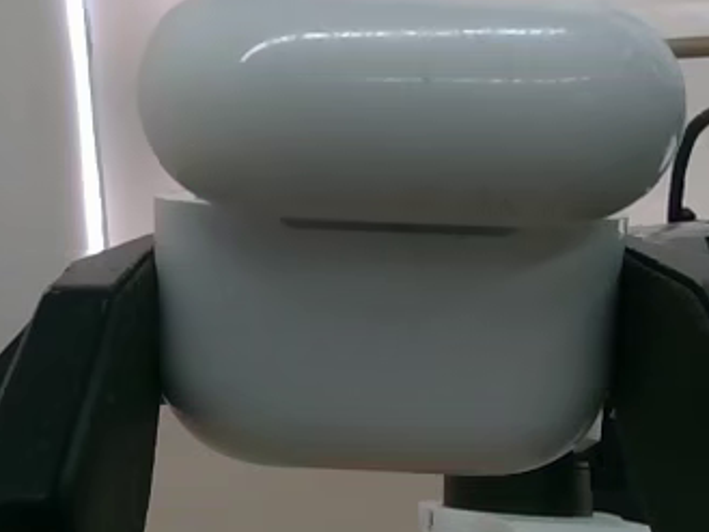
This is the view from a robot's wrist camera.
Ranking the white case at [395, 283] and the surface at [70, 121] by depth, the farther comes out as the surface at [70, 121].
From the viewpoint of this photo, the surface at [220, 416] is 9cm away.
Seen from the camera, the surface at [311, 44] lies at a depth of 7cm.
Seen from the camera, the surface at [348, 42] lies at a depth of 7cm.
